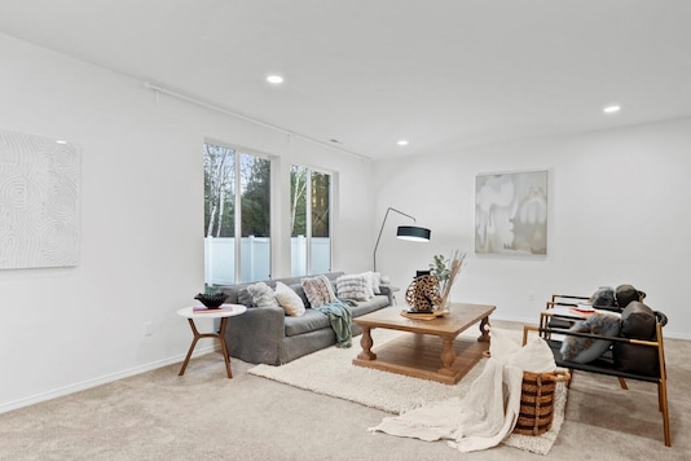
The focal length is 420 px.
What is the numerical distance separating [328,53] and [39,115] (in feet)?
7.22

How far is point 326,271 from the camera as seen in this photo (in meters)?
6.48

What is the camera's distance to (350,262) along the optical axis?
6.80 metres

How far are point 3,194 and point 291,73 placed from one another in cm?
231

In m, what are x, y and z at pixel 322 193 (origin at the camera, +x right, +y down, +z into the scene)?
(-0.34, -0.57, 6.49)

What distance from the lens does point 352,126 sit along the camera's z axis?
526cm

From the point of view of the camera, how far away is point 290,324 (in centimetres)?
401

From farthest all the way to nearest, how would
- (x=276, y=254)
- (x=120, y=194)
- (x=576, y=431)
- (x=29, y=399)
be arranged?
(x=276, y=254), (x=120, y=194), (x=29, y=399), (x=576, y=431)

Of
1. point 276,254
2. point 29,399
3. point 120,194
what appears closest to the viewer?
point 29,399

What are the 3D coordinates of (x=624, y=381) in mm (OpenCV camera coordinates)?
(2238, 1210, 3263)

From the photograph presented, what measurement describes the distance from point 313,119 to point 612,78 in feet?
9.93

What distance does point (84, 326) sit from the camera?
3396mm

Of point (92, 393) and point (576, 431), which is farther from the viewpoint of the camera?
point (92, 393)

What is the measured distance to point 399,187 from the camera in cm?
708

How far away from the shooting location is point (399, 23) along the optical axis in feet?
9.21

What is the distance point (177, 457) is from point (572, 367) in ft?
7.97

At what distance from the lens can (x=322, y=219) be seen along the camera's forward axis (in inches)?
255

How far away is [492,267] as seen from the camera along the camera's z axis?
611 cm

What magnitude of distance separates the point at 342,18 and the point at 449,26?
2.37 ft

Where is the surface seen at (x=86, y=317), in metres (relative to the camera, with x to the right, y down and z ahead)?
(-2.09, 0.71, 3.41)

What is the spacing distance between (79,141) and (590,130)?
569cm

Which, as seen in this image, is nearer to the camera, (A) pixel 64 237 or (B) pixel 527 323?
(A) pixel 64 237

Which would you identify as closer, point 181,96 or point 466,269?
point 181,96
